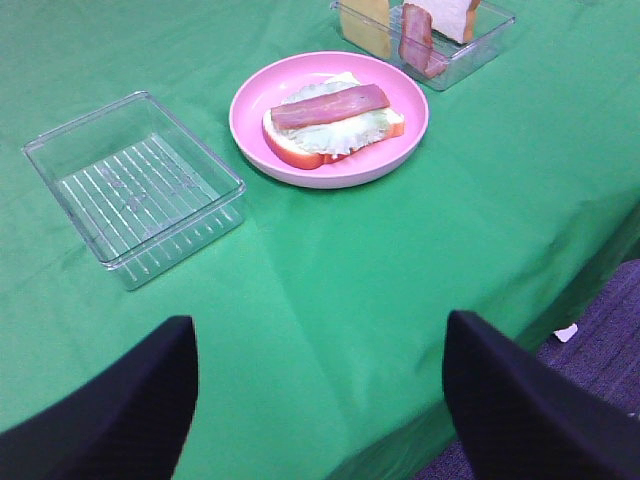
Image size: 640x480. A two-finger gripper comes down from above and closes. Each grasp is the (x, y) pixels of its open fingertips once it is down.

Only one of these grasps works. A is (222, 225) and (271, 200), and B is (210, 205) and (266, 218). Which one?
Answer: B

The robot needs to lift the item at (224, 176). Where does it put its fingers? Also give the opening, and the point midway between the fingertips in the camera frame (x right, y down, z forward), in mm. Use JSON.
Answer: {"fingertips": [[173, 168], [218, 147]], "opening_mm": 51, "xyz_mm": [-123, -61, 499]}

